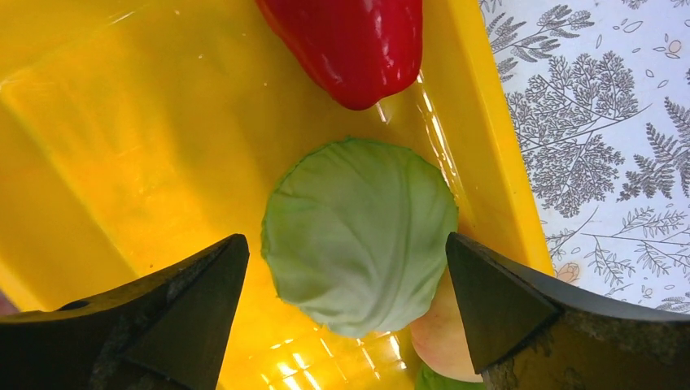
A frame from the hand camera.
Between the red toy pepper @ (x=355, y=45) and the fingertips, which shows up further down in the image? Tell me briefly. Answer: In the image, the fingertips appear further down.
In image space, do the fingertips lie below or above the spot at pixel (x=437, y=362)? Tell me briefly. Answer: The fingertips appear above the spot at pixel (x=437, y=362) in the 2D image.
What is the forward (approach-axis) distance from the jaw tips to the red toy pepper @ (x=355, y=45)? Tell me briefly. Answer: The gripper's remaining advance to be level with the red toy pepper @ (x=355, y=45) is 2.2 inches.
